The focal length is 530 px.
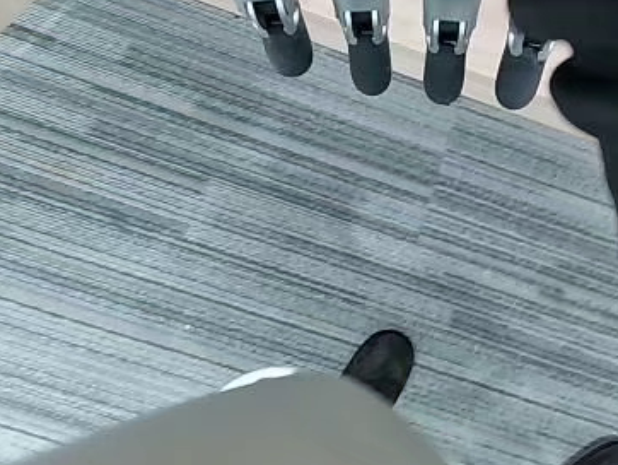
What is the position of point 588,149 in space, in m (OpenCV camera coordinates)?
(0.351, -0.105, 0.622)

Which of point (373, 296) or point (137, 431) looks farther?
point (373, 296)

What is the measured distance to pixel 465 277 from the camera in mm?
602

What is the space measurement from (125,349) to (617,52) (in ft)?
2.011

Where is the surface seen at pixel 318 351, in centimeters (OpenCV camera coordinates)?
(1.2, 13.1, 59.8)

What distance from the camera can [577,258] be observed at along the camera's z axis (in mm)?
598

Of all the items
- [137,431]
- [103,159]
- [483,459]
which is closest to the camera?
[137,431]

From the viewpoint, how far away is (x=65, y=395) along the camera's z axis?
0.605 meters

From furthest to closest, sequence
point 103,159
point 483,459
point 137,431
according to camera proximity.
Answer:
point 103,159, point 483,459, point 137,431

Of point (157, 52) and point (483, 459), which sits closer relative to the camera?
point (483, 459)

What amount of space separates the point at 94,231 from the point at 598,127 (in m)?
0.625

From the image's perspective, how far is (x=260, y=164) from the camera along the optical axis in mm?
638

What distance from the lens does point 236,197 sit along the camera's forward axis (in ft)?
2.074

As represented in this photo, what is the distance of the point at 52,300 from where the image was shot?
62.2cm

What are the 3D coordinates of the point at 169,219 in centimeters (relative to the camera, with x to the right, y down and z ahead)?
(-15.1, -1.5, 63.1)

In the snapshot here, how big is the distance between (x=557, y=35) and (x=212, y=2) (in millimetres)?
663

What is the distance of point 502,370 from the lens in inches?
22.92

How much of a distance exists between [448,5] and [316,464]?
151 mm

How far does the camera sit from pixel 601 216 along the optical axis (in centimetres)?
60.6

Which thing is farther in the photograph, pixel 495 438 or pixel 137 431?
pixel 495 438

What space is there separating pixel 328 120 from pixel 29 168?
330 mm

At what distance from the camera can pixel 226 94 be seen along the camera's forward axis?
0.655 m

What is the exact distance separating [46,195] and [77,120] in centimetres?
9.1
